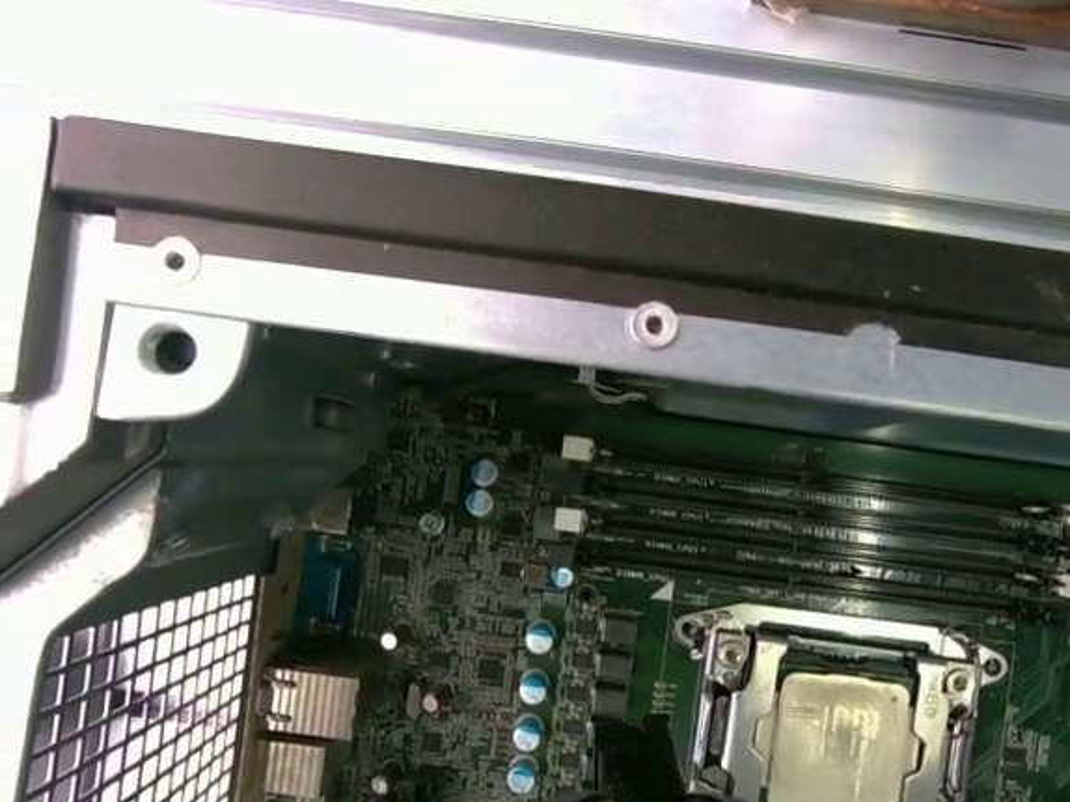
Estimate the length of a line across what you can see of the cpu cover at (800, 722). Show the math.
Real span ≈ 8.3 cm
Edge pixels: (696, 709), (970, 745)
Apparent span = √((970 − 696)² + (745 − 709)²) = 276 px
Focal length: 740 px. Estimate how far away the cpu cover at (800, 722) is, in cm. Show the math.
Distance from the camera = focal length × real span / apparent span = 740 × 8.3 / 276 = 22.3 cm
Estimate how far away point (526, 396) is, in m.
0.222
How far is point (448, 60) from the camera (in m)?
0.250
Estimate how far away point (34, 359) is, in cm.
7.6
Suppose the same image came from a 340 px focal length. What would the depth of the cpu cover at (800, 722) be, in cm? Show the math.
Distance from the camera = focal length × real span / apparent span = 340 × 8.3 / 276 = 10.2 cm
